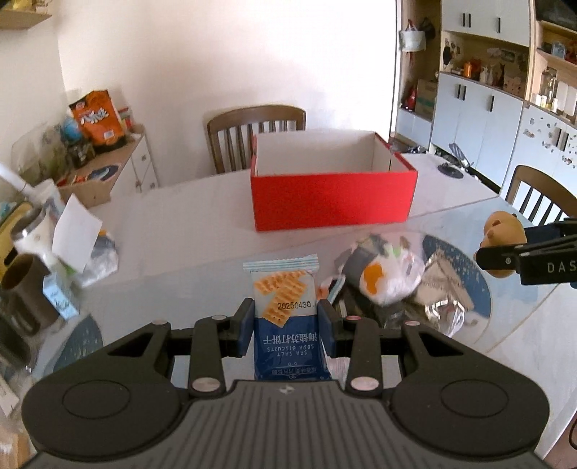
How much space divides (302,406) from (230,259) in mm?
344

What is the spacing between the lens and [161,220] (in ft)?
1.55

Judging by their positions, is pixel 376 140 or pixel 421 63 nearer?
pixel 376 140

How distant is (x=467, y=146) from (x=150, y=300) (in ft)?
7.91

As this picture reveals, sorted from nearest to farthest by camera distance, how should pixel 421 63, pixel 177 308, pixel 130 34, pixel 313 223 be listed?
pixel 177 308
pixel 313 223
pixel 130 34
pixel 421 63

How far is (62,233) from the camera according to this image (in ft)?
0.96

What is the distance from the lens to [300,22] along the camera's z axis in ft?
2.85

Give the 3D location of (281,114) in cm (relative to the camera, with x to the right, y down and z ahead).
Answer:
(-2.1, -53.2, 107.4)

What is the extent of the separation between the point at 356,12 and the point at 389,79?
1.319 ft

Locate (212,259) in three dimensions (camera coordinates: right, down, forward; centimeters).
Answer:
(-10.8, 3.1, 38.9)

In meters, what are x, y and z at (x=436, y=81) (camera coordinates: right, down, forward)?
(1.393, -1.450, 1.901)

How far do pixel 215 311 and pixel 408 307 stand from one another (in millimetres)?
232

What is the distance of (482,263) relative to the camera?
0.573 feet

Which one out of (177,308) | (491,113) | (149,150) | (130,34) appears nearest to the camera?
(177,308)

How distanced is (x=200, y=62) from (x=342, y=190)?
2.981 feet

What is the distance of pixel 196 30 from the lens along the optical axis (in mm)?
782

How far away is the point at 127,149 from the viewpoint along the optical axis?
0.78 meters

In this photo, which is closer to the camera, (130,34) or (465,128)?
(130,34)

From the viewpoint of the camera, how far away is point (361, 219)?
42.9cm

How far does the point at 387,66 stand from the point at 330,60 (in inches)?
12.98

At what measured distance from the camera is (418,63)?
200.4 cm

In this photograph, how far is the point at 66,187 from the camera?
48.5 centimetres
